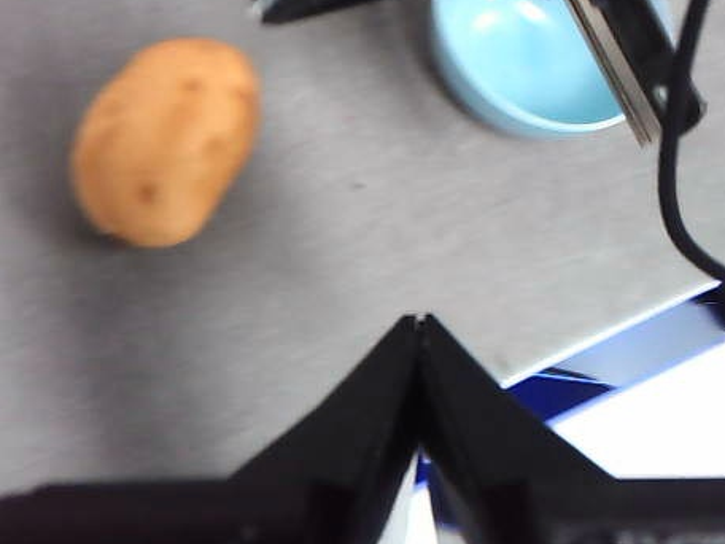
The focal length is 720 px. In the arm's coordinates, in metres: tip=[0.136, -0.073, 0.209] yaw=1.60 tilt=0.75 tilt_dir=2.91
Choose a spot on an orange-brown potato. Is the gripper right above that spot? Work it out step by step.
Orange-brown potato: at (164, 140)
Going straight down, the gripper lands at: (310, 427)
Error right in the picture ≈ -0.066 m
Error up in the picture ≈ 0.101 m
Picture right, in the arm's axes = (cos(yaw), sin(yaw)) = (cos(1.60), sin(1.60)) = (-0.029, 1.000)
Picture up, in the arm's axes = (-sin(yaw), cos(yaw)) = (-1.000, -0.029)
Move = error right · picture right + error up · picture up = -0.066 · (-0.029, 1.000) + 0.101 · (-1.000, -0.029) = (-0.099, -0.069) m
Goal = tip + move = (0.136, -0.073) + (-0.099, -0.069) = (0.037, -0.142) m
Distance to move = √((-0.099)² + (-0.069)²) = 0.121 m
Lined up (within 0.02 m)? 0.121 ≥ 0.02, so no
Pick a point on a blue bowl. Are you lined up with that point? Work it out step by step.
Blue bowl: at (533, 67)
Going straight down, the gripper lands at: (310, 427)
Error right in the picture ≈ 0.113 m
Error up in the picture ≈ 0.189 m
Picture right, in the arm's axes = (cos(yaw), sin(yaw)) = (cos(1.60), sin(1.60)) = (-0.029, 1.000)
Picture up, in the arm's axes = (-sin(yaw), cos(yaw)) = (-1.000, -0.029)
Move = error right · picture right + error up · picture up = 0.113 · (-0.029, 1.000) + 0.189 · (-1.000, -0.029) = (-0.192, 0.108) m
Goal = tip + move = (0.136, -0.073) + (-0.192, 0.108) = (-0.056, 0.035) m
Distance to move = √((-0.192)² + 0.108²) = 0.220 m
Lined up (within 0.02 m)? 0.220 ≥ 0.02, so no
